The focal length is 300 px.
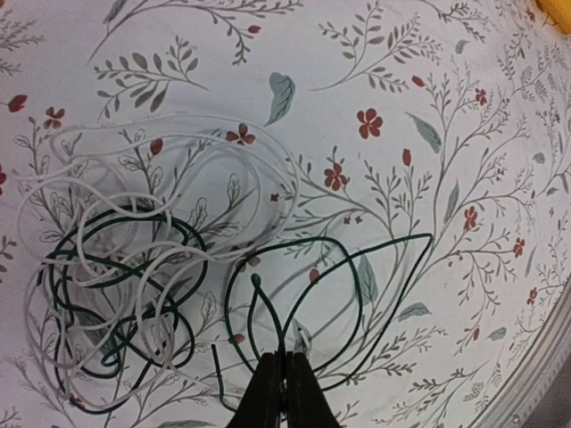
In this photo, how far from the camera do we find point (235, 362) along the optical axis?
0.139m

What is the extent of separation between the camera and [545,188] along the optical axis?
0.203 metres

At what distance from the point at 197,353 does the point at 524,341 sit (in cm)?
28.8

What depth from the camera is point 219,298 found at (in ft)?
0.446

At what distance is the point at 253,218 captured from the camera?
139mm

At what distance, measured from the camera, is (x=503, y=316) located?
19.4 cm

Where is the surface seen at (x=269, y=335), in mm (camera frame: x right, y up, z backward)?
(-6, -63, -143)

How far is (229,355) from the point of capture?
5.44 inches

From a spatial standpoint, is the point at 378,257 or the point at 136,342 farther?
the point at 378,257

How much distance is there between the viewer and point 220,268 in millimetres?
136

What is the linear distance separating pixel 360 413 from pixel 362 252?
4.28 inches

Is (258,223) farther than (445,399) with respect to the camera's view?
No

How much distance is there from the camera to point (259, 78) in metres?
0.136

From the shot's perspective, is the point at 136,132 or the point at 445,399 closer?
the point at 136,132

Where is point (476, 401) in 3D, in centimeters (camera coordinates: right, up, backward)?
(17.2, -17.0, -19.5)

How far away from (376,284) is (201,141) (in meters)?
0.116

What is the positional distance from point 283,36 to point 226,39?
0.029 m
